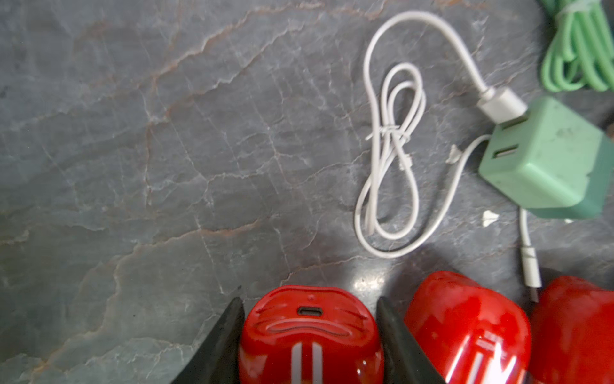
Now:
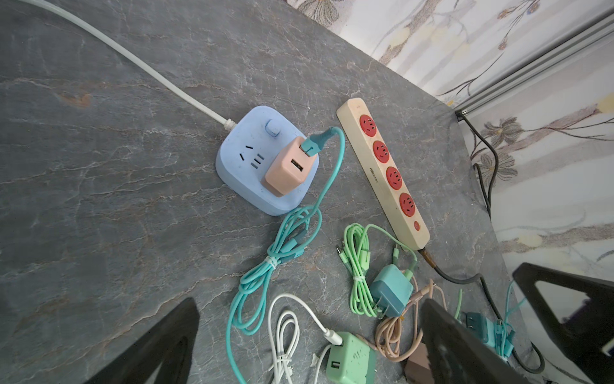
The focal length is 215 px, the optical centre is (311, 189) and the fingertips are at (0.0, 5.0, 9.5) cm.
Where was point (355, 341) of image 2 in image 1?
[562, 111]
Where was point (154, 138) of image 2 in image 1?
out of view
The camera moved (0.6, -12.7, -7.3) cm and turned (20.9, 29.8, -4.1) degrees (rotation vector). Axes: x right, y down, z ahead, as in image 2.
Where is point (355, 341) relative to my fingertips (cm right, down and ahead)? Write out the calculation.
In image 1: (562, 111)
Lens distortion: small, but non-square pixels can throw off triangulation
Estimated depth ≈ 21.9 cm
Right of the camera ≈ 4.4 cm
Down from the camera ≈ 14.5 cm
From the fingertips = (right, down, depth) - fingertips = (4.4, 14.5, 21.9) - (0.0, 5.0, 9.5) = (4.4, 9.5, 12.4) cm
Between the fingers? no
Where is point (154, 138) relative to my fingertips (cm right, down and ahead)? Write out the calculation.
In image 1: out of view, so can't triangulate
Estimated depth ≈ 19.7 cm
Right of the camera ≈ -14.4 cm
Down from the camera ≈ -4.4 cm
From the fingertips = (right, down, depth) - fingertips = (-14.4, -4.4, 19.7) - (0.0, 5.0, 9.5) = (-14.4, -9.4, 10.2) cm
Between the fingers? no
